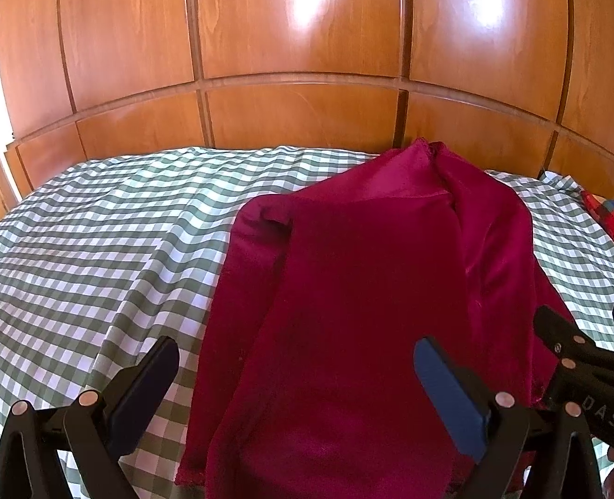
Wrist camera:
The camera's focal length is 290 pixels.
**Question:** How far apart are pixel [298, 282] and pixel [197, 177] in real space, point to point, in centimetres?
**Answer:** About 30.8cm, straight-line.

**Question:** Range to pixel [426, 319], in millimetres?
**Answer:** Its depth is about 181mm.

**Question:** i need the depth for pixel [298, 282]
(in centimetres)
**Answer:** Estimated at 21.7cm.

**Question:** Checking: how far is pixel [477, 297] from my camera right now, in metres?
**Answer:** Maybe 0.213m.

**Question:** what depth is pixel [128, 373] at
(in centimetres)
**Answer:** The depth is 7.1cm.

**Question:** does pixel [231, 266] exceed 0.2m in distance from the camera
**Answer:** Yes.

